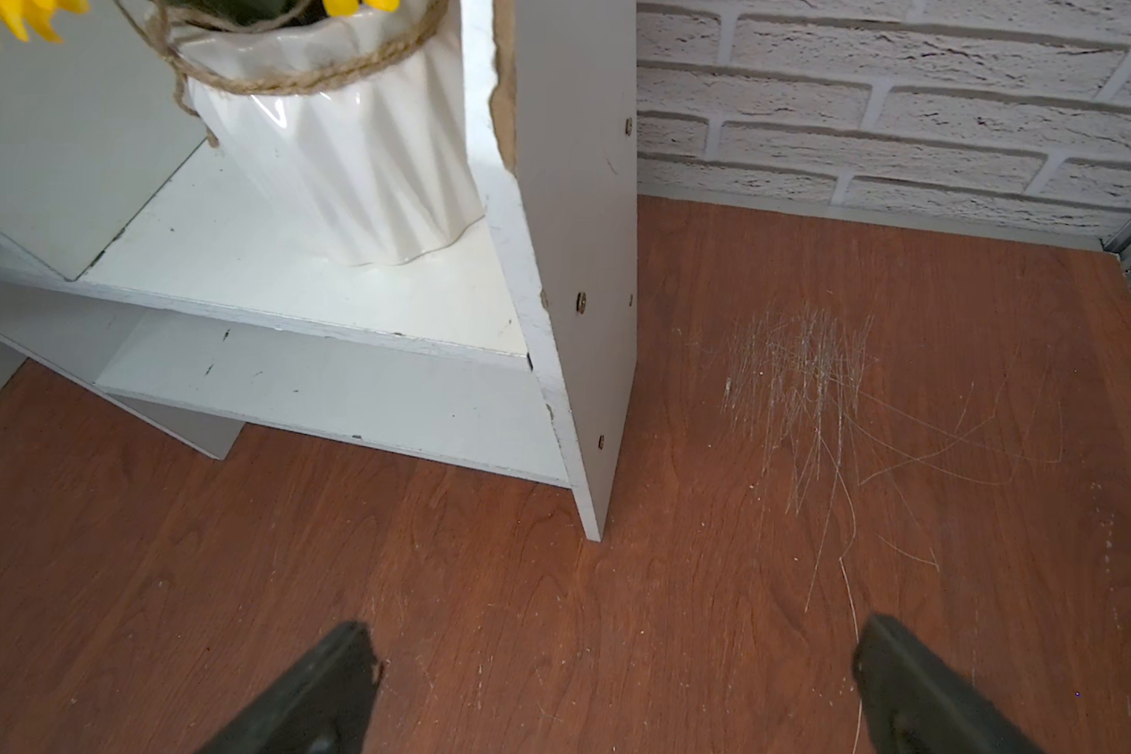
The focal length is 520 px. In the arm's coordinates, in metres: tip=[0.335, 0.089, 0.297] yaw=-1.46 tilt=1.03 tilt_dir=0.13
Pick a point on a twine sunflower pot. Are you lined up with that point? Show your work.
Twine sunflower pot: at (353, 156)
Where the gripper would land if it went straight down: (641, 695)
Gap right in the image ≈ -0.087 m
Gap up in the image ≈ 0.126 m
Image right, in the arm's axes = (cos(yaw), sin(yaw)) = (cos(-1.46), sin(-1.46)) = (0.111, -0.994)
Image up, in the arm's axes = (-sin(yaw), cos(yaw)) = (0.994, 0.111)
Move = gap right * image right + gap up * image up = -0.087 * (0.111, -0.994) + 0.126 * (0.994, 0.111) = (0.116, 0.100) m
Target = tip + move = (0.335, 0.089) + (0.116, 0.100) = (0.451, 0.189) m
Distance to move = sqrt(0.116^2 + 0.100^2) = 0.153 m
Lined up (within 0.02 m)? 0.153 >= 0.02, so no
